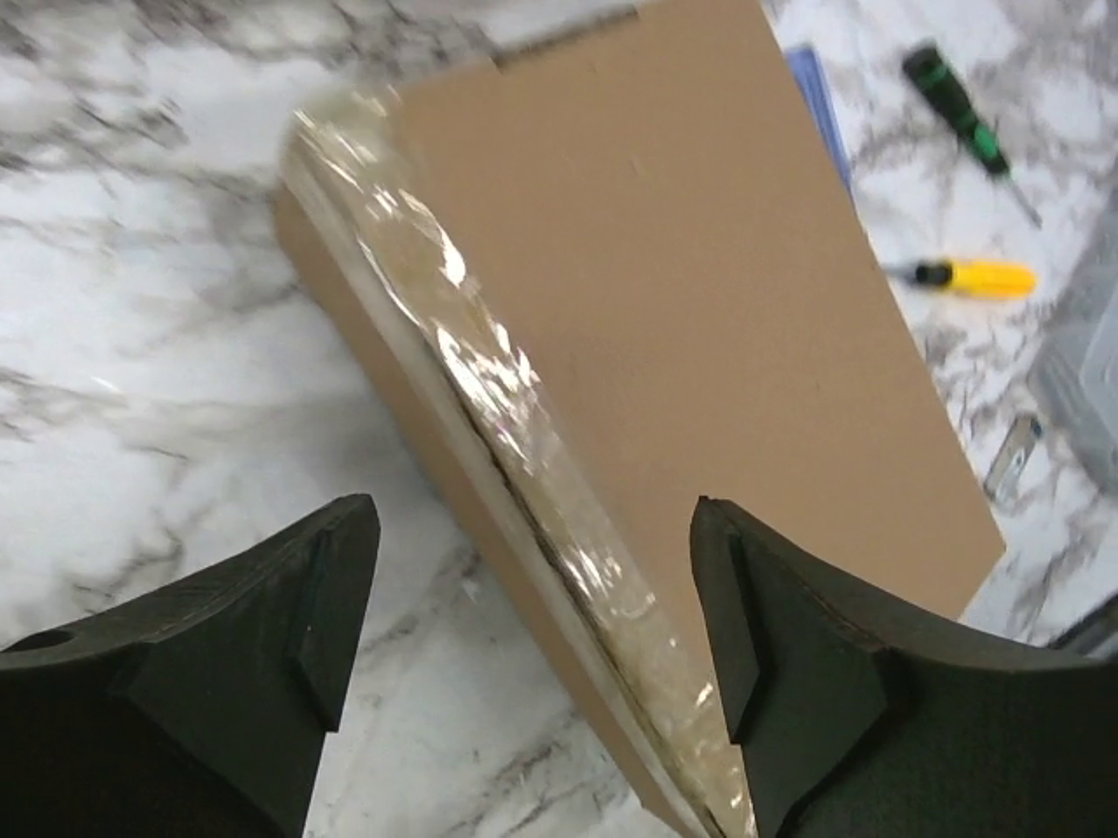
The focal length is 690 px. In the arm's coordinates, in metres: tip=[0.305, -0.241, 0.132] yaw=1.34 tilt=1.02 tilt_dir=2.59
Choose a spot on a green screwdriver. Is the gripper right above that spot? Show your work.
Green screwdriver: pixel (926, 68)
Spot straight below the gripper: (403, 497)
Error right in the image ≈ 0.275 m
Error up in the image ≈ 0.229 m
Image right, in the arm's axes = (cos(yaw), sin(yaw)) = (cos(1.34), sin(1.34)) = (0.229, 0.973)
Image up, in the arm's axes = (-sin(yaw), cos(yaw)) = (-0.973, 0.229)
Move = error right · image right + error up · image up = 0.275 · (0.229, 0.973) + 0.229 · (-0.973, 0.229) = (-0.160, 0.320) m
New position = tip + move = (0.305, -0.241) + (-0.160, 0.320) = (0.145, 0.079) m
Distance to move = √((-0.160)² + 0.320²) = 0.358 m
Lined up (within 0.02 m)? 0.358 ≥ 0.02, so no
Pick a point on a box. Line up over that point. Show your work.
Box: pixel (584, 248)
Spot straight below the gripper: (403, 497)
Error right in the image ≈ 0.036 m
Error up in the image ≈ 0.077 m
Image right, in the arm's axes = (cos(yaw), sin(yaw)) = (cos(1.34), sin(1.34)) = (0.229, 0.973)
Image up, in the arm's axes = (-sin(yaw), cos(yaw)) = (-0.973, 0.229)
Move = error right · image right + error up · image up = 0.036 · (0.229, 0.973) + 0.077 · (-0.973, 0.229) = (-0.067, 0.053) m
New position = tip + move = (0.305, -0.241) + (-0.067, 0.053) = (0.238, -0.188) m
Distance to move = √((-0.067)² + 0.053²) = 0.085 m
Lined up before moving (within 0.02 m)? 0.085 ≥ 0.02, so no
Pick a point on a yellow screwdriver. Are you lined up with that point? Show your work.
Yellow screwdriver: pixel (1007, 280)
Spot straight below the gripper: (403, 497)
Error right in the image ≈ 0.341 m
Error up in the image ≈ 0.120 m
Image right, in the arm's axes = (cos(yaw), sin(yaw)) = (cos(1.34), sin(1.34)) = (0.229, 0.973)
Image up, in the arm's axes = (-sin(yaw), cos(yaw)) = (-0.973, 0.229)
Move = error right · image right + error up · image up = 0.341 · (0.229, 0.973) + 0.120 · (-0.973, 0.229) = (-0.039, 0.359) m
New position = tip + move = (0.305, -0.241) + (-0.039, 0.359) = (0.266, 0.118) m
Distance to move = √((-0.039)² + 0.359²) = 0.361 m
Lined up (within 0.02 m)? 0.361 ≥ 0.02, so no
